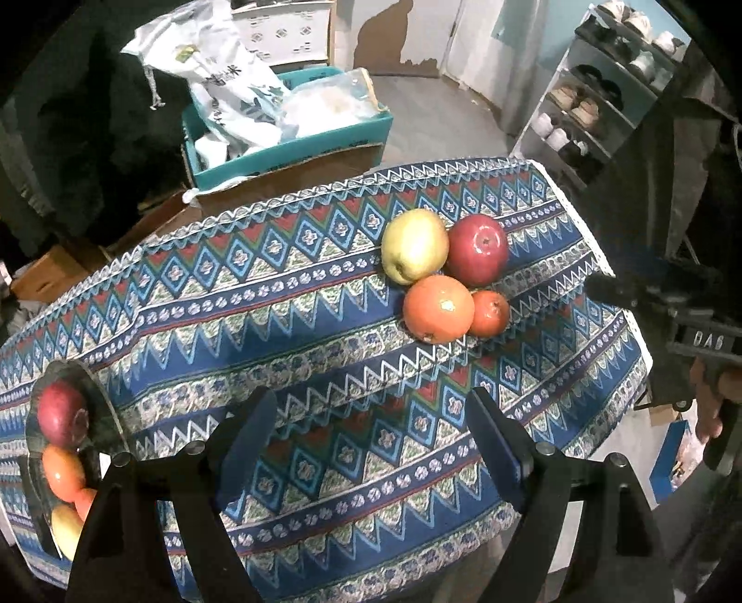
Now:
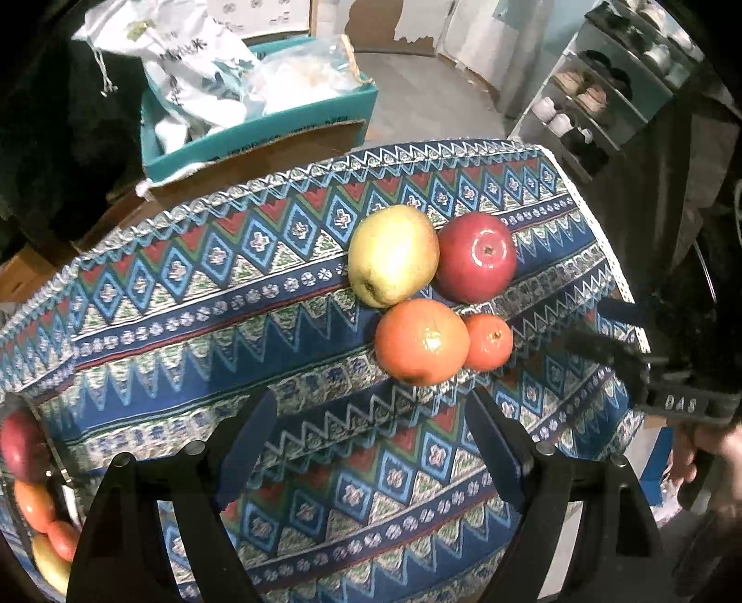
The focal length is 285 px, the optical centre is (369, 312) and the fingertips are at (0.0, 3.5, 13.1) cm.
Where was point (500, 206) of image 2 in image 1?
[497, 212]
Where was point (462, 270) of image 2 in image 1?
[466, 257]
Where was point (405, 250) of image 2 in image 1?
[425, 239]
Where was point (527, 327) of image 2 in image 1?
[524, 307]
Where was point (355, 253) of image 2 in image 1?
[386, 243]
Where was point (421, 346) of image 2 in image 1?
[439, 307]
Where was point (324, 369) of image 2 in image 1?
[362, 334]
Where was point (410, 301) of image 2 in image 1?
[429, 277]
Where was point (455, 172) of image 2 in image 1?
[459, 186]
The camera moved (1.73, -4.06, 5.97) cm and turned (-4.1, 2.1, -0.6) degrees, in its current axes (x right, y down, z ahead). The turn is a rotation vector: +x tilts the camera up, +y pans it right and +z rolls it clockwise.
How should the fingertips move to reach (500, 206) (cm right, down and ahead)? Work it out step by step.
Same point in image 1: (497, 212)
Lens distortion: too large to triangulate
Depth by eye ≈ 27.9 cm
Right of the camera ≈ 14.7 cm
Down from the camera ≈ -11.9 cm
From the fingertips = (right, down, depth) - fingertips = (14.7, -11.9, 27.9) - (0.0, 3.5, 13.1) = (14.7, -15.4, 14.8) cm
Between the fingers? no
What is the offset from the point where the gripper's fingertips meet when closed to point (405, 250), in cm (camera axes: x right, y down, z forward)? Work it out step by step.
Same point in image 1: (425, 239)
Lens distortion: too large to triangulate
Depth by eye ≈ 17.2 cm
Right of the camera = (x - centre x) · depth / focal length = (405 - 369) · 17.2 / 285 = 2.2 cm
Down from the camera = (y - centre y) · depth / focal length = (250 - 312) · 17.2 / 285 = -3.7 cm
From the fingertips = (right, down, depth) - fingertips = (2.2, -3.7, 17.2) - (0.0, 3.5, 13.1) = (2.2, -7.2, 4.1) cm
Between the fingers? no
